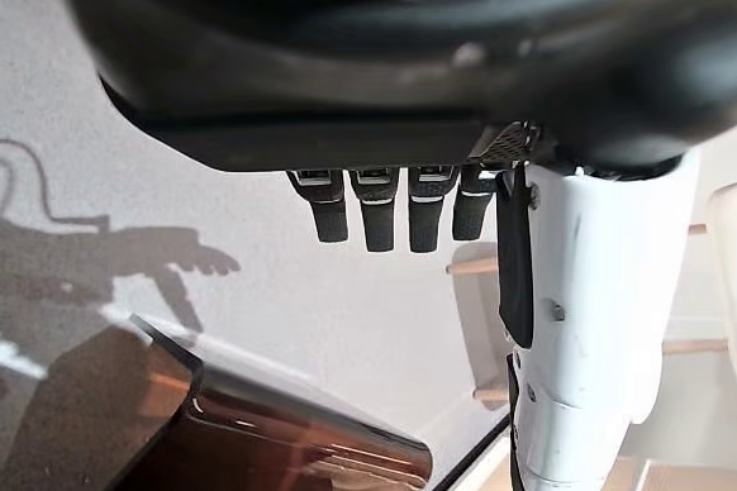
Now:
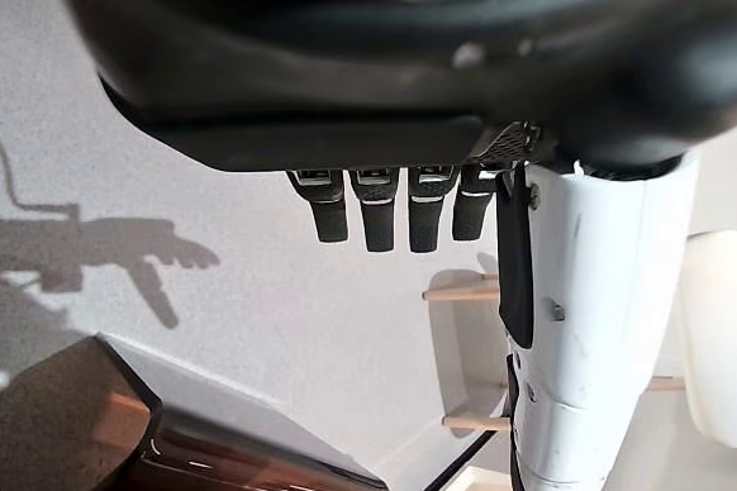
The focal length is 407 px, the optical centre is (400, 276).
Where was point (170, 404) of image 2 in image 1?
[210, 365]
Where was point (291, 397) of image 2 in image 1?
[323, 373]
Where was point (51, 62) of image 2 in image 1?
[64, 48]
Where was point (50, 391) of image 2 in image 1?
[91, 372]
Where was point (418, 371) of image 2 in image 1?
[447, 345]
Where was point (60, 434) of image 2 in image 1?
[104, 413]
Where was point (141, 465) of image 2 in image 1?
[186, 422]
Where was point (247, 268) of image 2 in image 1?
[271, 247]
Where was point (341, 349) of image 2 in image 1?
[369, 325]
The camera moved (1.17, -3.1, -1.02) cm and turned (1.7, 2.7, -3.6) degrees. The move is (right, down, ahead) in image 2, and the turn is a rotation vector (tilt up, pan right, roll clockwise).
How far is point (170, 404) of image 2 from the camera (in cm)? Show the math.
Match in image 1: (210, 365)
Lens distortion: small
With the camera's turn undone = (210, 365) rotated by (-1.7, -2.7, 3.6) degrees = (179, 367)
Disparity in y = 367 - 404 = -37 px
Pixels from centre = 367 - 276 = 91 px
Depth = (focal length · move down - pixels from centre · move ahead) / disparity = (407 · (-3.1) - 91 · (-1.02)) / (-37) = (-1261.7 - (-92.82)) / (-37) = -1168.88 / (-37) = 31.6 cm
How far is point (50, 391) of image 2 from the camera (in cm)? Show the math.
Match in image 1: (91, 372)
Lens distortion: small
With the camera's turn undone = (91, 372) rotated by (-1.7, -2.7, 3.6) degrees = (51, 368)
Disparity in y = 368 - 391 = -23 px
Pixels from centre = 368 - 276 = 92 px
Depth = (focal length · move down - pixels from centre · move ahead) / disparity = (407 · (-3.1) - 92 · (-1.02)) / (-23) = (-1261.7 - (-93.84)) / (-23) = -1167.86 / (-23) = 50.8 cm
